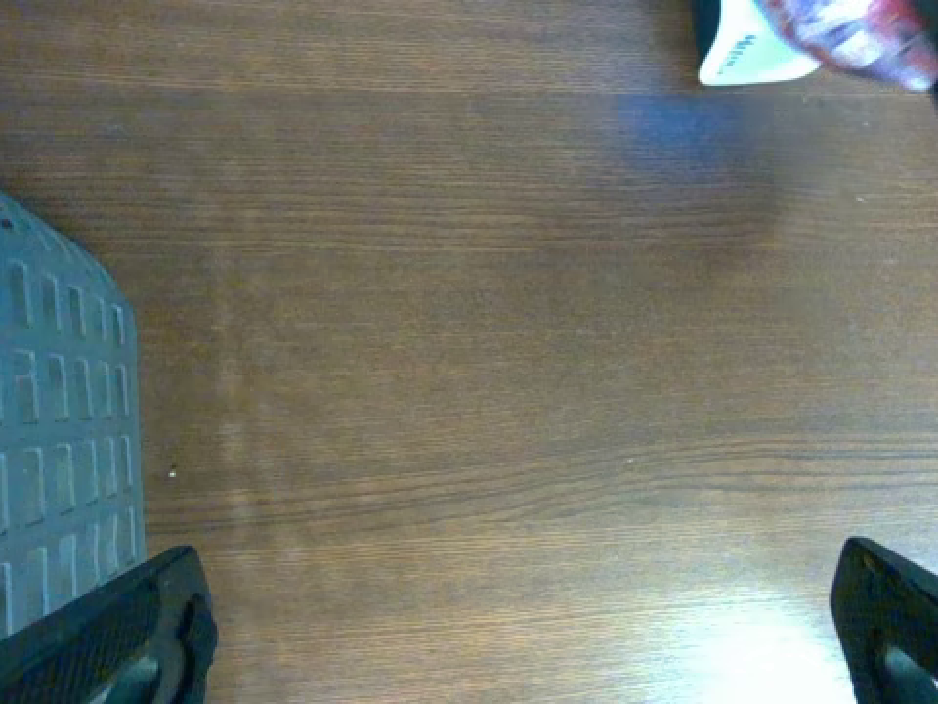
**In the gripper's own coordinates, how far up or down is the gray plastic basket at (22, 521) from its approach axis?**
You'd move 84 mm down.

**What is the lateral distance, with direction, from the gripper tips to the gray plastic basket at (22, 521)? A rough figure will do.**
Best guess: 183 mm to the left.

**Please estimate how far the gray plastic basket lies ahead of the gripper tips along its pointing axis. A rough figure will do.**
Approximately 108 mm.

